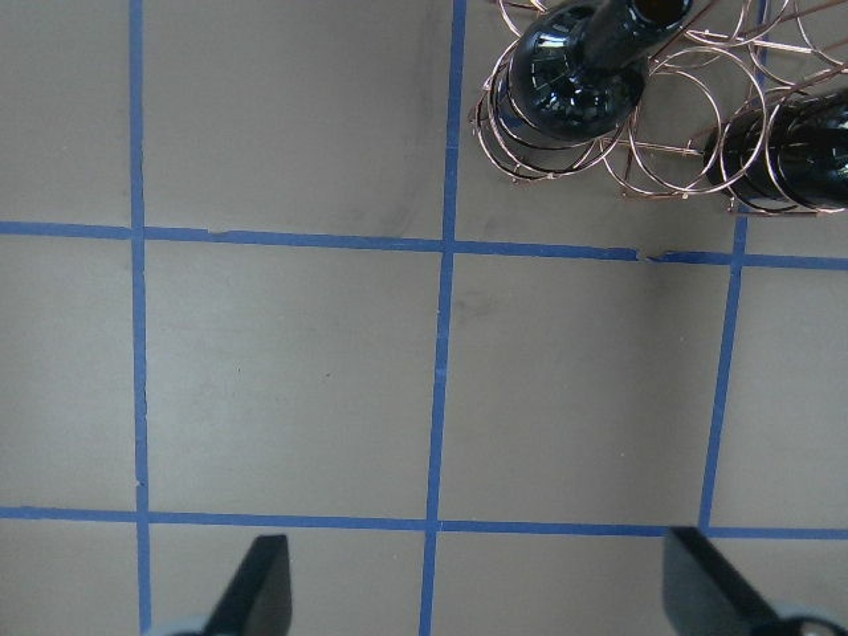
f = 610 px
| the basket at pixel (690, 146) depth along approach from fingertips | 33.7 cm. |
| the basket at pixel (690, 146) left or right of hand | Right. |
